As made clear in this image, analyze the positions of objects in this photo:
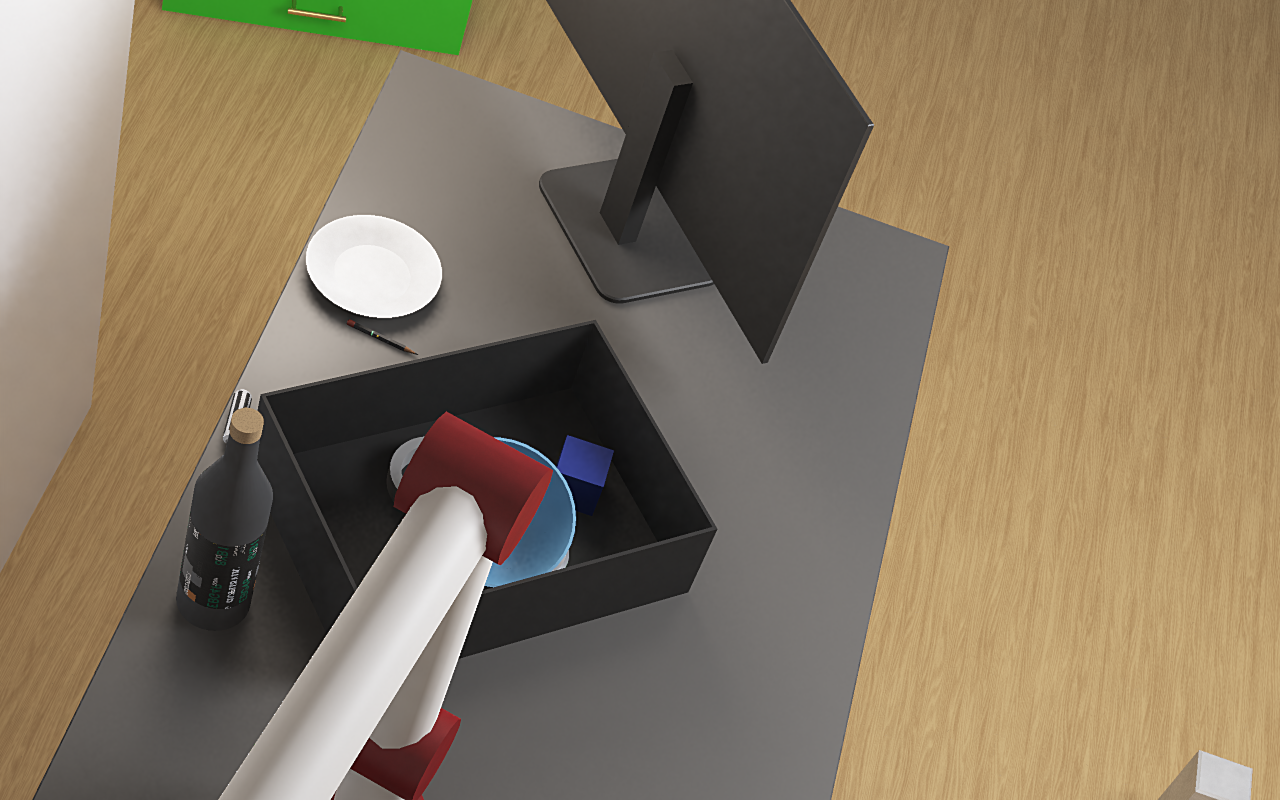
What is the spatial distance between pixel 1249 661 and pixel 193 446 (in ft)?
5.906

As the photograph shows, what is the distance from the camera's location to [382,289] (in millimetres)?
2710

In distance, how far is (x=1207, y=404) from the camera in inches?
169.69

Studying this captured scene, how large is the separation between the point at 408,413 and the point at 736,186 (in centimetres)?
44.7

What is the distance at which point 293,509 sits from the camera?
7.898ft

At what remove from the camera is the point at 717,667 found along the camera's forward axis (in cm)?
249.4

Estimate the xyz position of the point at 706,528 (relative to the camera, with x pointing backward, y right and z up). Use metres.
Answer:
(-2.471, 0.071, -0.137)

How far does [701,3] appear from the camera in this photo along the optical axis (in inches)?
102.47

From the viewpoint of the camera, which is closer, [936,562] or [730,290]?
[730,290]

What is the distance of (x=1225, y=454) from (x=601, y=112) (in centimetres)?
132.2

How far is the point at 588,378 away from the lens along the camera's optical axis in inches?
104.01

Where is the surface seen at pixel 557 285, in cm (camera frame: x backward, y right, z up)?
(-278.8, -9.9, 13.7)

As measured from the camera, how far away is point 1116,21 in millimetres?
4983

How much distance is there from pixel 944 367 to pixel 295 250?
117.9cm

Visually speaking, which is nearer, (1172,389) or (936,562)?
(936,562)

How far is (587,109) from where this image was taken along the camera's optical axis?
14.435ft

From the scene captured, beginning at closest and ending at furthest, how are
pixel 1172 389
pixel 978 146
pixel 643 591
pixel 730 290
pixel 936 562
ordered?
pixel 643 591, pixel 730 290, pixel 936 562, pixel 1172 389, pixel 978 146
